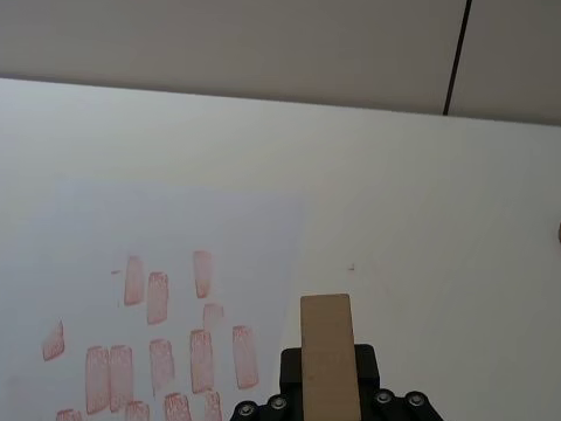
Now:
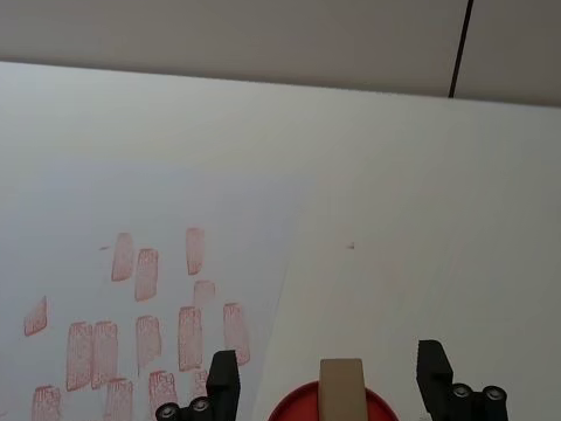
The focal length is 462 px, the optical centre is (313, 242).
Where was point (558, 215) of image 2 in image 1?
[548, 236]
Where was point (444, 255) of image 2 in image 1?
[440, 276]
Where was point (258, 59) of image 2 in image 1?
[258, 77]
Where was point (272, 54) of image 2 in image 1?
[272, 73]
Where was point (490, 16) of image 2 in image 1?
[483, 39]
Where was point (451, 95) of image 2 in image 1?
[446, 112]
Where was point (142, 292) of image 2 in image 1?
[153, 316]
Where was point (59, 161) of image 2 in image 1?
[67, 183]
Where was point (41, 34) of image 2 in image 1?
[44, 53]
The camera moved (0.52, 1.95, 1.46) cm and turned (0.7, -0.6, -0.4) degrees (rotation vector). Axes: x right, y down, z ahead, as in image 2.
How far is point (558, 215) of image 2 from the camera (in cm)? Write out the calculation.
Same point in image 1: (548, 236)
Lens distortion: small
Corrected for the turn = (548, 236) rotated by (-0.7, 0.6, 0.4) degrees = (554, 243)
Parallax in y = 243 - 215 = 28 px
Pixels from centre = 243 - 242 = 1 px
Depth = (focal length * move down - pixels from centre * move ahead) / parallax = (462 * 1.95 - 1 * 1.46) / 28 = (900.9 - 1.46) / 28 = 899.44 / 28 = 32.1 cm
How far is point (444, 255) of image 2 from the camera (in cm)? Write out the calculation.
Same point in image 1: (440, 276)
Lens distortion: small
Corrected for the turn = (440, 276) rotated by (-0.7, 0.6, 0.4) degrees = (445, 283)
Parallax in y = 283 - 255 = 28 px
Pixels from centre = 283 - 242 = 41 px
Depth = (focal length * move down - pixels from centre * move ahead) / parallax = (462 * 1.95 - 41 * 1.46) / 28 = (900.9 - 59.86) / 28 = 841.04 / 28 = 30.0 cm
